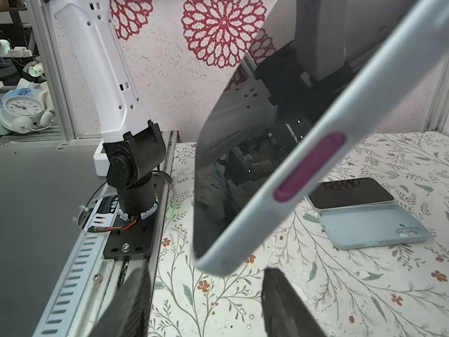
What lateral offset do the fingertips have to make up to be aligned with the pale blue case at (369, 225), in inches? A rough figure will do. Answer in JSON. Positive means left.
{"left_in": -10}
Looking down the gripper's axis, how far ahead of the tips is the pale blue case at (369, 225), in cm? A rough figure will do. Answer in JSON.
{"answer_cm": 27}
